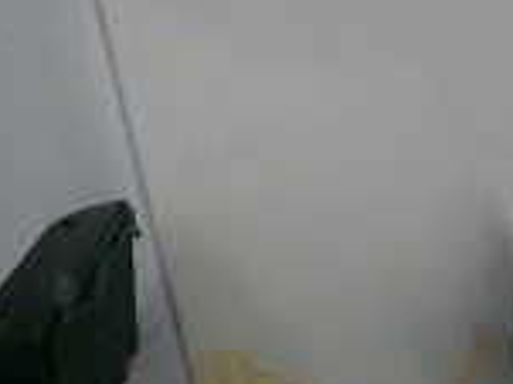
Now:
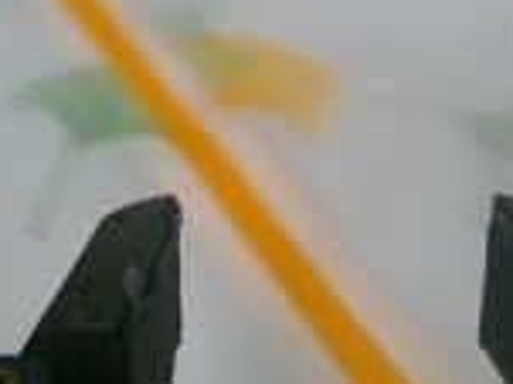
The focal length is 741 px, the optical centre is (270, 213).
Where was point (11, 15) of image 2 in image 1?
[211, 71]
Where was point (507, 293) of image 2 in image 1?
on the gripper
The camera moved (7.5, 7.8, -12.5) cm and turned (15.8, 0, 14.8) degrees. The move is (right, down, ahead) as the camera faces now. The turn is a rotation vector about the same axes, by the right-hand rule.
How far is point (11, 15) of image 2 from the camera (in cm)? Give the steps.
Match in image 1: (211, 71)
Lens distortion: small
Without the rotation = (211, 71) rotated by (-15.8, 0, -14.8) degrees = (204, 294)
Shift in y = 294 − 15 = 279 px
Pixels from centre = 294 − 213 = 81 px
Depth = (focal length × move down − pixels from centre × move ahead) / shift = (741 × 7.8 − 81 × (-12.5)) / 279 = (5779.8 − (-1012.5)) / 279 = 6792.3 / 279 = 24.3 cm
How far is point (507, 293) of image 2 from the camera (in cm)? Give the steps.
Match in image 1: it moves with the camera, so can't triangulate
Depth ≈ 9.2 cm
